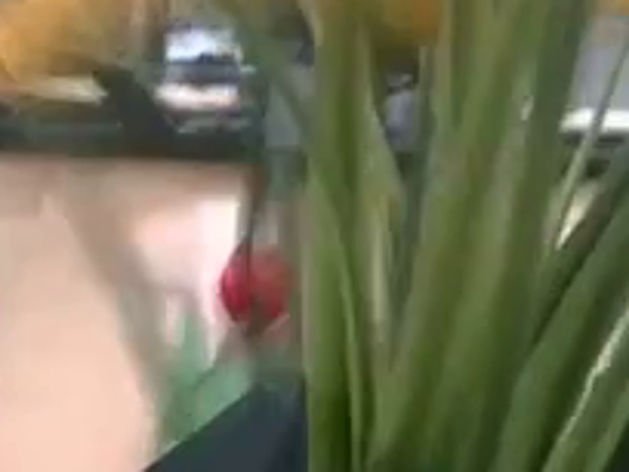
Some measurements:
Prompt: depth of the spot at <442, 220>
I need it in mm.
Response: 88 mm

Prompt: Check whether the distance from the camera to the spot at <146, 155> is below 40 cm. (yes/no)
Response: No

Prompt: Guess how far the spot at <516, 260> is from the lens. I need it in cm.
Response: 8.7 cm

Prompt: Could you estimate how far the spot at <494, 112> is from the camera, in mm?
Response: 86 mm

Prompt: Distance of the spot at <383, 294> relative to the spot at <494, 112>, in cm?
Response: 2.0 cm

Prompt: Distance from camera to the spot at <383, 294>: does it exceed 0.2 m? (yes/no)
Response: No

